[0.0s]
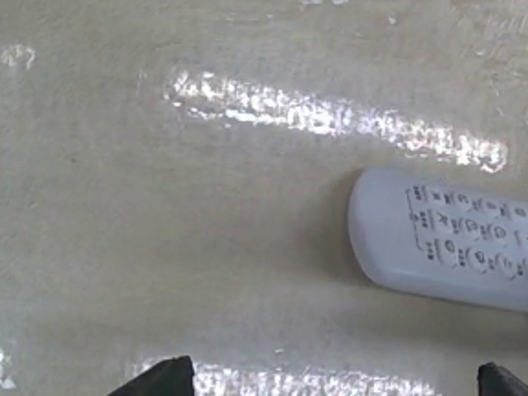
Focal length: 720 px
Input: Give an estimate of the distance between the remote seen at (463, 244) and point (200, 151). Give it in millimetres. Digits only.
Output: 91
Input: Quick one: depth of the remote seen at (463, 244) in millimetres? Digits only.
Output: 232
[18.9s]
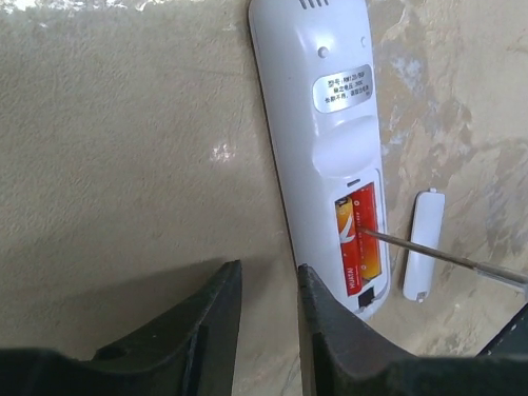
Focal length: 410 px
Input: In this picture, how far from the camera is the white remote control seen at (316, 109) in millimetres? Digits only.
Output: 134
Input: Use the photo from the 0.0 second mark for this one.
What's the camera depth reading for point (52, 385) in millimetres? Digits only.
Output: 229
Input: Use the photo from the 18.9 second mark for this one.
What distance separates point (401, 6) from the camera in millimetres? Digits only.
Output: 174
